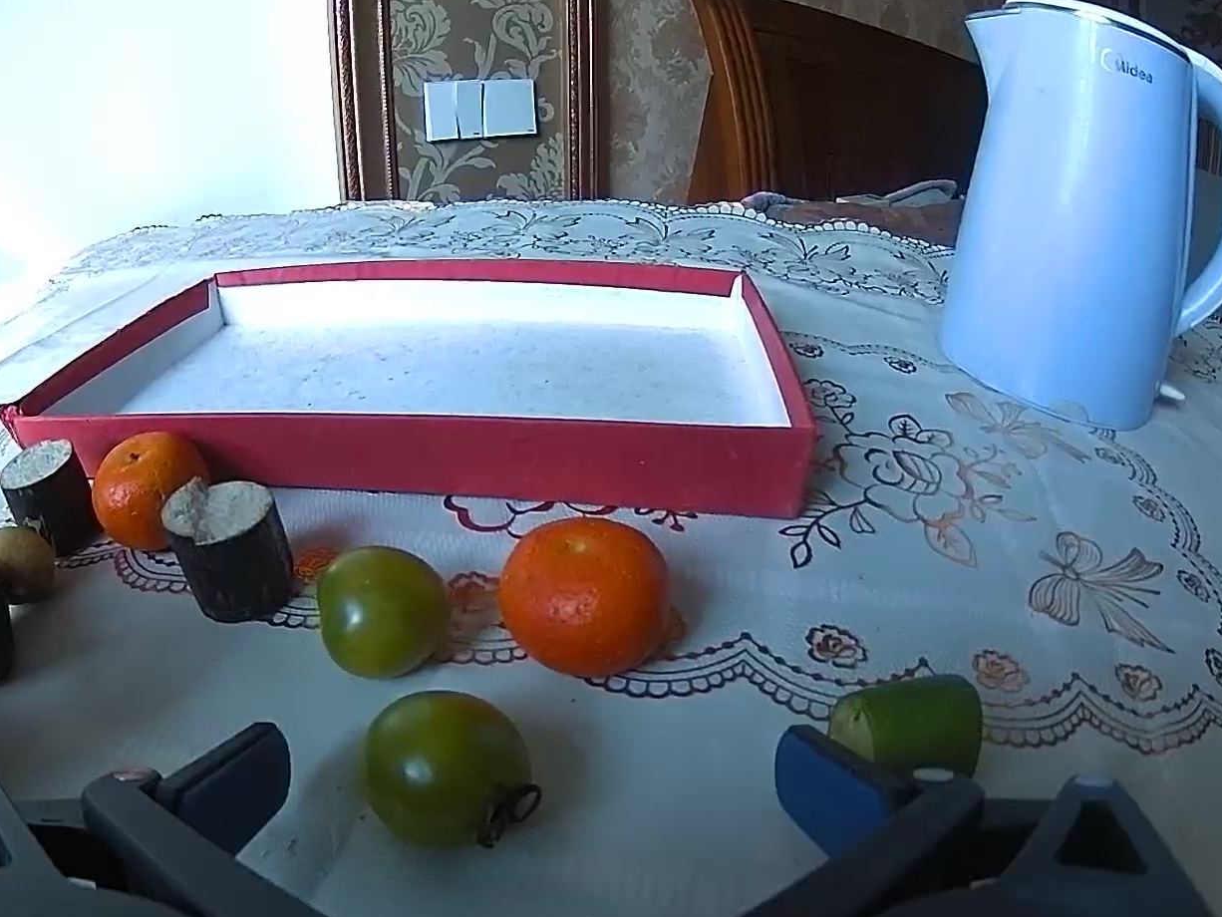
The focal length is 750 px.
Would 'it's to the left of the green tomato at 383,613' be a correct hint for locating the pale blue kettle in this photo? no
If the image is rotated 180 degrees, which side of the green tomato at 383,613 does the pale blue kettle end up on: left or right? left
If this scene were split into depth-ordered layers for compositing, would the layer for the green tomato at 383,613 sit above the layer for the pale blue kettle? yes
